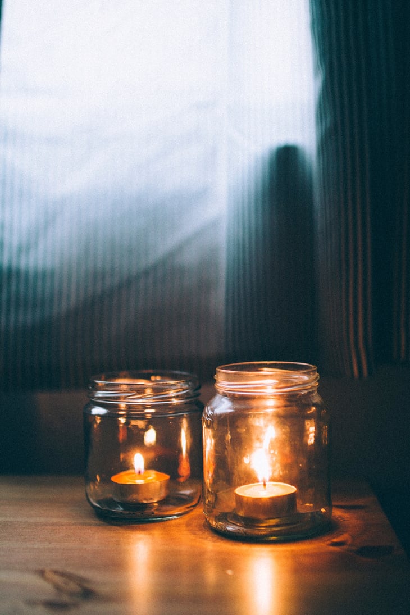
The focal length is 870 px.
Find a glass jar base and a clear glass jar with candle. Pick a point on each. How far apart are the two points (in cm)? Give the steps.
Glass jar base: pixel (272, 526), depth ≈ 52.3 cm
Clear glass jar with candle: pixel (267, 452), depth ≈ 57.1 cm
Offset across the image ≈ 3.6 cm
Depth offset = 57.1 - 52.3 = 4.8 cm
Total distance = √(offset across the image² + depth offset²) = √(3.6² + 4.8²) = 6.0 cm
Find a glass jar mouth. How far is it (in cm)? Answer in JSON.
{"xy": [144, 387], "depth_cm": 58.0}
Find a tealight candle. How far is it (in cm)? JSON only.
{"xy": [265, 500], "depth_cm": 52.2}
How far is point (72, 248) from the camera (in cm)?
69.2
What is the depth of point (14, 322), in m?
0.690
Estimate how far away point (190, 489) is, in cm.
59.5
